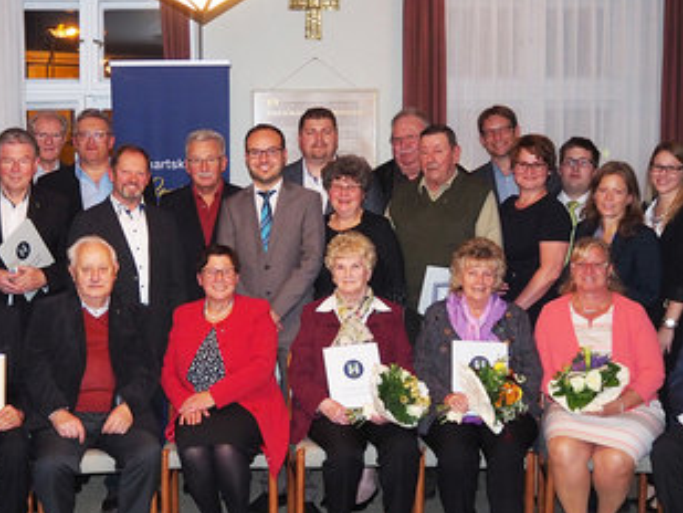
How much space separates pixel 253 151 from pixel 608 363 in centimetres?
193

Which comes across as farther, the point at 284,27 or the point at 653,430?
the point at 284,27

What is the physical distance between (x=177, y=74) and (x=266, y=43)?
0.97 meters

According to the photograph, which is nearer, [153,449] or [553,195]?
[153,449]

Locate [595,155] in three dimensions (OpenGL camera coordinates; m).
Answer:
(1.33, 0.53, -5.84)

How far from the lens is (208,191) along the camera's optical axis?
558 cm

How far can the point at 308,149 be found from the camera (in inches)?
230

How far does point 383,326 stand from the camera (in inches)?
199

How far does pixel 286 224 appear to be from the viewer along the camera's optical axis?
5353 mm

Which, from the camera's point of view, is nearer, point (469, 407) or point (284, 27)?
point (469, 407)

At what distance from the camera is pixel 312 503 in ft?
18.4

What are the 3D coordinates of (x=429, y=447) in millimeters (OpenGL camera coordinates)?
(401, -880, -5035)

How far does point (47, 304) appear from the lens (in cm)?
482

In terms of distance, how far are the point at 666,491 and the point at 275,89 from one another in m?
4.77

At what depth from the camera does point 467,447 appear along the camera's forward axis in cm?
486

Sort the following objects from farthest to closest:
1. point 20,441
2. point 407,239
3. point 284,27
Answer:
point 284,27, point 407,239, point 20,441

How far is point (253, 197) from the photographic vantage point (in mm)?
5440

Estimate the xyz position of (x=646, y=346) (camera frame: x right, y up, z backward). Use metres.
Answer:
(1.38, -0.41, -5.09)

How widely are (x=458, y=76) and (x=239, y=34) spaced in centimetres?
176

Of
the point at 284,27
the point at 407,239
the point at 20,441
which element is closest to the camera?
the point at 20,441

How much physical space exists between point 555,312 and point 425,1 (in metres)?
3.98

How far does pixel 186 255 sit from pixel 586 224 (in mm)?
2035

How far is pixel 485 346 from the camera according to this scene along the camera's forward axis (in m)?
4.94
